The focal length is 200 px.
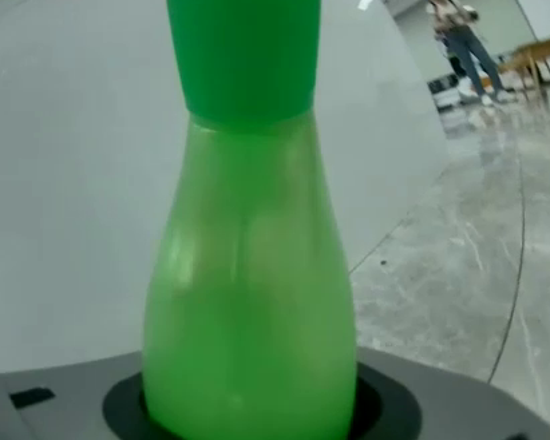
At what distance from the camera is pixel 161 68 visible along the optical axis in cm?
16.5

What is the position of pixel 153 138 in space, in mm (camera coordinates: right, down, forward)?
(-112, -79, 166)

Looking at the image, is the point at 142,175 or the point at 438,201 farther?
the point at 438,201

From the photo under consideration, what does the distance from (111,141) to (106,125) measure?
1.8 centimetres

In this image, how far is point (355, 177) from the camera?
286 mm

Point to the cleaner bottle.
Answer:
(245,300)

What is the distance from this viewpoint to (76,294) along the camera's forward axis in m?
0.130

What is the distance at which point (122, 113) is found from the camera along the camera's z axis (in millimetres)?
151

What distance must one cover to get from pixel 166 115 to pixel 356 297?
289 mm

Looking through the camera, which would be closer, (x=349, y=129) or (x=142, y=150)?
(x=142, y=150)

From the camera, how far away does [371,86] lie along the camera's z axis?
0.316 m

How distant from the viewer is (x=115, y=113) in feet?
0.484

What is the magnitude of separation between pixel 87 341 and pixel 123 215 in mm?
137

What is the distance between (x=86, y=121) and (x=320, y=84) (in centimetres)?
28.2

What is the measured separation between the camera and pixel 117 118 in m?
0.149

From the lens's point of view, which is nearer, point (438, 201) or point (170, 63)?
point (170, 63)

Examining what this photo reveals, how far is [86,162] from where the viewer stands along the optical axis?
13.7 centimetres

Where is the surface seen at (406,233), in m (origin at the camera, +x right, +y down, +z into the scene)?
(0.213, 0.018, 0.300)
